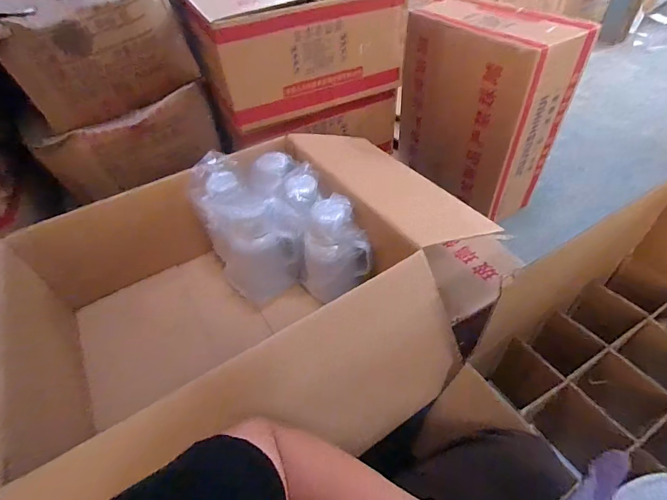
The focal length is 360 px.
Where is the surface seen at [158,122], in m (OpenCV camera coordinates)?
(-0.487, -0.355, 1.017)

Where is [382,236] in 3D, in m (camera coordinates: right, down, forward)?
(0.103, -0.028, 0.757)

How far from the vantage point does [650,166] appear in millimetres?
1406

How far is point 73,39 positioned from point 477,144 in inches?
43.50

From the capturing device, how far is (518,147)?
1110 millimetres

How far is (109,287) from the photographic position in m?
0.927

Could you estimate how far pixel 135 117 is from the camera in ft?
3.246

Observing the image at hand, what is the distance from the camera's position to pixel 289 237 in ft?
2.649

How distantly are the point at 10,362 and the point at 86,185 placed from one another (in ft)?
2.037

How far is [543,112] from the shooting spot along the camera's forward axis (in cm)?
106.4

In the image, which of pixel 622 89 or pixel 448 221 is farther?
pixel 622 89

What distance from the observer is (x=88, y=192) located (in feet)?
3.883

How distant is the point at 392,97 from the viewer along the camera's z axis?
113.4 centimetres

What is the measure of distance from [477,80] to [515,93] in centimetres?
12.4

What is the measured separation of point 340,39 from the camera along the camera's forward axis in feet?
3.060

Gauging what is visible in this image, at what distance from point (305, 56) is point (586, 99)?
64.25 inches

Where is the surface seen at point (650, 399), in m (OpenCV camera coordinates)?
(0.499, 0.236, 0.574)

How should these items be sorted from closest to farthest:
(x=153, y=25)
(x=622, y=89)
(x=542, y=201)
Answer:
(x=153, y=25), (x=542, y=201), (x=622, y=89)

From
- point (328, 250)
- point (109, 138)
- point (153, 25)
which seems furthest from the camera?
point (109, 138)

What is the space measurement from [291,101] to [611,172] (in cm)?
128.8

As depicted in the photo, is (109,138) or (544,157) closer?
(109,138)

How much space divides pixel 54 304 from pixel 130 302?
179mm

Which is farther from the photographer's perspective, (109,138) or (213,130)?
(213,130)
